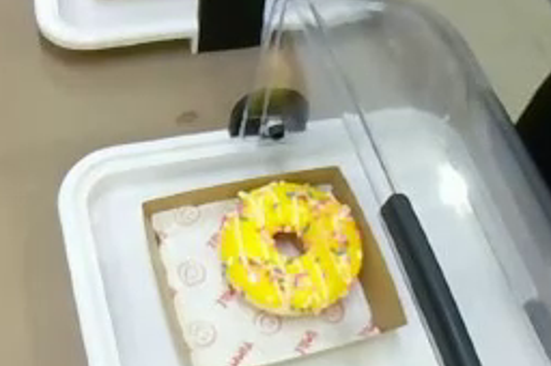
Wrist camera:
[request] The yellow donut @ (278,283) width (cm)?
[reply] 9.1 cm.
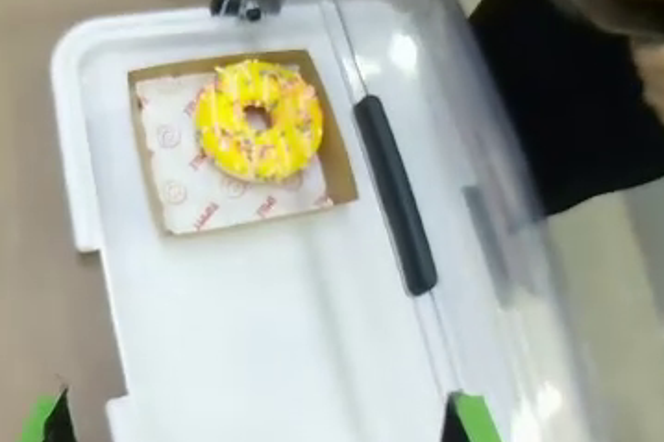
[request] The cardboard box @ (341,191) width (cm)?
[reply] 14.8 cm.
